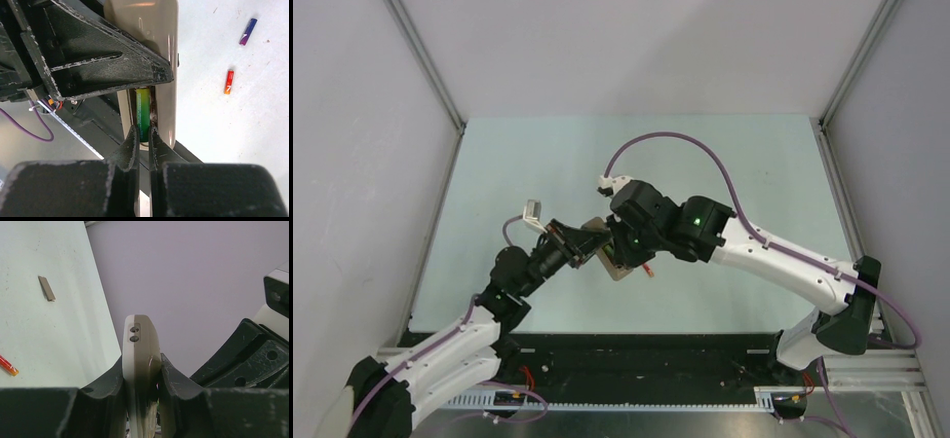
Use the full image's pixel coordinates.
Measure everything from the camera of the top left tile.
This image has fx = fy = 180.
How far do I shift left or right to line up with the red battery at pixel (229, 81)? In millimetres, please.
Right 154 mm.
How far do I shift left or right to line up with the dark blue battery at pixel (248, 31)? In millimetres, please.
Right 175 mm.
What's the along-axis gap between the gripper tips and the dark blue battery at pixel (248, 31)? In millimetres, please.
Approximately 210 mm.
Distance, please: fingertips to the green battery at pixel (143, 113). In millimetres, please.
Approximately 18 mm.
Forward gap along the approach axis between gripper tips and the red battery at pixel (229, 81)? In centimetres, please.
Approximately 16.2 cm.
